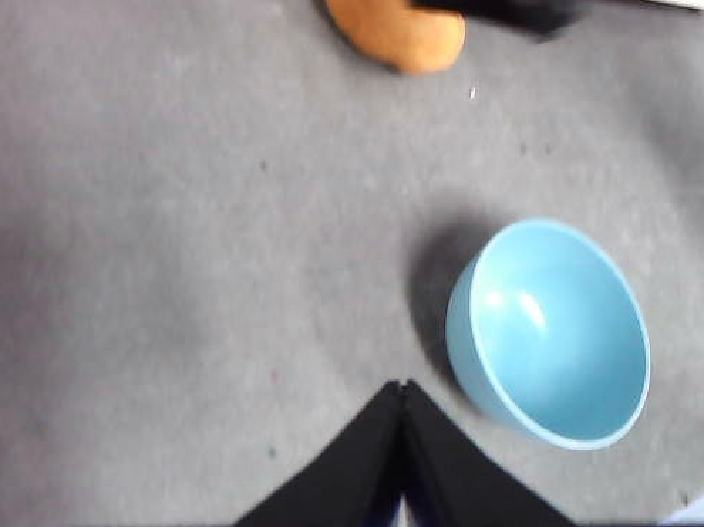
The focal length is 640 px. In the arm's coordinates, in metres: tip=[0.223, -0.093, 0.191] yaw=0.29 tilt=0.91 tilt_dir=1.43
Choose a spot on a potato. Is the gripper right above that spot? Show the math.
Potato: pixel (390, 7)
Going straight down, the gripper lands at: (196, 510)
Offset right in the image ≈ 0.065 m
Offset up in the image ≈ 0.269 m
Image right, in the arm's axes = (cos(yaw), sin(yaw)) = (cos(0.29), sin(0.29)) = (0.958, 0.286)
Image up, in the arm's axes = (-sin(yaw), cos(yaw)) = (-0.286, 0.958)
Move = offset right × image right + offset up × image up = 0.065 × (0.958, 0.286) + 0.269 × (-0.286, 0.958) = (-0.015, 0.276) m
New position = tip + move = (0.223, -0.093) + (-0.015, 0.276) = (0.208, 0.183) m
Distance to move = √((-0.015)² + 0.276²) = 0.276 m
Lined up (within 0.02 m)? 0.276 ≥ 0.02, so no
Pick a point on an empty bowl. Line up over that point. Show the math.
Empty bowl: pixel (553, 335)
Going straight down, the gripper lands at: (196, 510)
Offset right in the image ≈ 0.192 m
Offset up in the image ≈ 0.102 m
Image right, in the arm's axes = (cos(yaw), sin(yaw)) = (cos(0.29), sin(0.29)) = (0.958, 0.286)
Image up, in the arm's axes = (-sin(yaw), cos(yaw)) = (-0.286, 0.958)
Move = offset right × image right + offset up × image up = 0.192 × (0.958, 0.286) + 0.102 × (-0.286, 0.958) = (0.155, 0.153) m
New position = tip + move = (0.223, -0.093) + (0.155, 0.153) = (0.378, 0.060) m
Distance to move = √(0.155² + 0.153²) = 0.218 m
Already lined up (within 0.02 m)? 0.218 ≥ 0.02, so no
